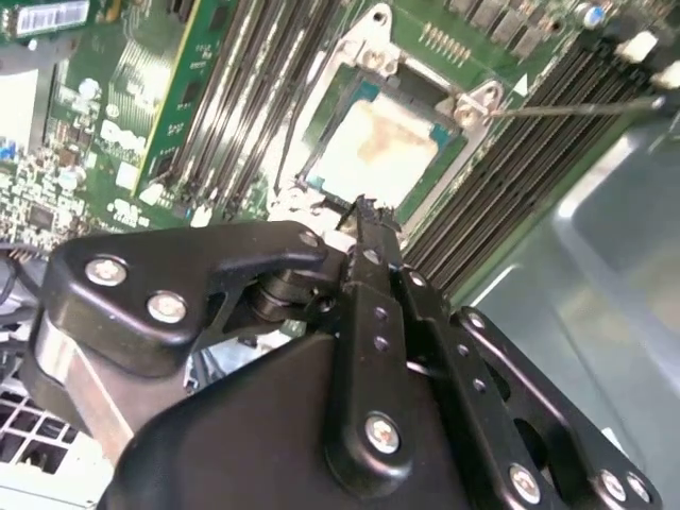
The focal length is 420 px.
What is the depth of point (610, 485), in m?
0.080
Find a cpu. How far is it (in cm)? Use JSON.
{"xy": [381, 159], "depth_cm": 18.6}
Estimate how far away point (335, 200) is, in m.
0.202
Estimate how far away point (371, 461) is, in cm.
5.7
